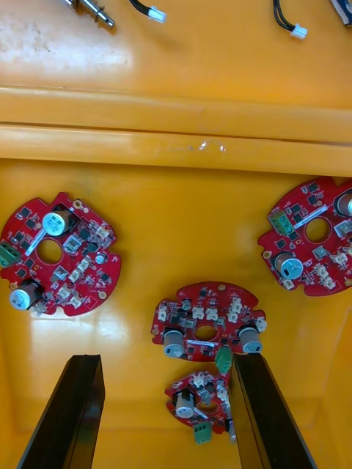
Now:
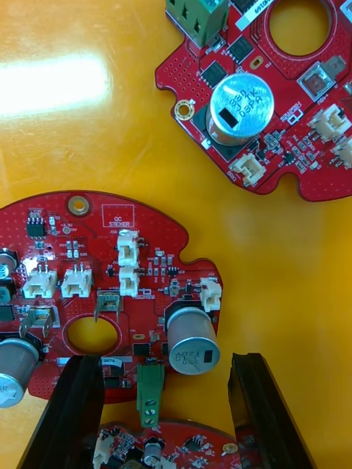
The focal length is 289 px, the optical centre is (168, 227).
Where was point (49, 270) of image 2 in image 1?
[201, 307]
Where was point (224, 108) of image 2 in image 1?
[286, 269]
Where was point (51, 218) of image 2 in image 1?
[210, 290]
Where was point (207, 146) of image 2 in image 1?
[272, 269]
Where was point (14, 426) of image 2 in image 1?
[154, 366]
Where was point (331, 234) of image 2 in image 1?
[313, 303]
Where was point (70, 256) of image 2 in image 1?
[211, 303]
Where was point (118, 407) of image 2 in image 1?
[203, 363]
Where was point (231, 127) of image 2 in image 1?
[286, 275]
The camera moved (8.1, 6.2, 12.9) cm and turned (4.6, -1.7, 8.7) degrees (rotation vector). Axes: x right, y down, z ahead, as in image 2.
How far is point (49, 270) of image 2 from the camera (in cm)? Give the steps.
Same point in image 1: (201, 307)
Lens distortion: small
With the camera's turn undone = (201, 307) rotated by (-4.6, 1.7, -8.7) degrees = (225, 326)
Shift in x = 225 - 49 = 176 px
Pixels from centre = 225 - 168 = 57 px
Depth = (focal length * move right - pixels from centre * move ahead) / shift = (289 * 8.1 - 57 * 12.9) / 176 = (2340.9 - 735.3) / 176 = 1605.6 / 176 = 9.1 cm
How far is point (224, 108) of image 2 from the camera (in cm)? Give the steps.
Same point in image 1: (286, 269)
Lens distortion: small
With the camera's turn undone = (286, 269) rotated by (-4.6, 1.7, -8.7) degrees = (305, 274)
Shift in y = 274 - 108 = 166 px
Pixels from centre = 274 - 227 = 47 px
Depth = (focal length * move down - pixels from centre * move ahead) / shift = (289 * 6.2 - 47 * 12.9) / 166 = (1791.8 - 606.3) / 166 = 1185.5 / 166 = 7.1 cm
